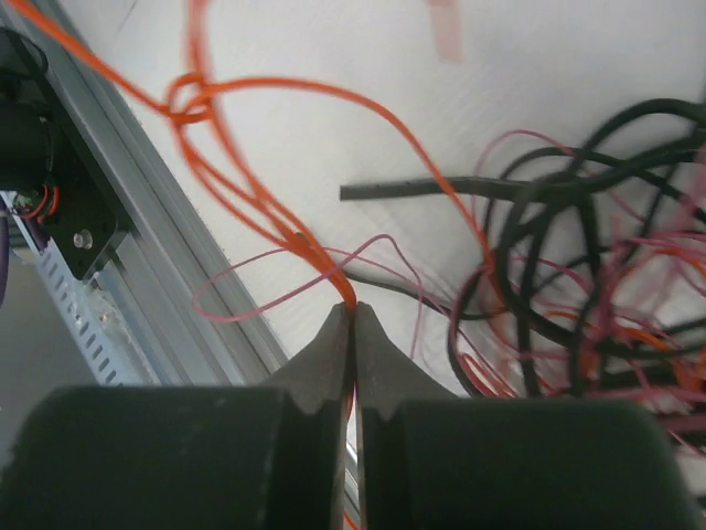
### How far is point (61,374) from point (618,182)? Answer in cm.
~40.1 centimetres.

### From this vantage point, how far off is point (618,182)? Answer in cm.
~15.6 centimetres.

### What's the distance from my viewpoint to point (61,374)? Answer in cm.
~34.5 centimetres.

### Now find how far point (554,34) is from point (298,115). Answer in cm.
~12.0 centimetres.

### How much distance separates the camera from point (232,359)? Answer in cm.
~25.8 centimetres.

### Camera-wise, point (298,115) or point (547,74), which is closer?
Point (547,74).

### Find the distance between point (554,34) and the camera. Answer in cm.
~16.5 centimetres.

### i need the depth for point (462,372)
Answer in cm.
~18.1 centimetres.

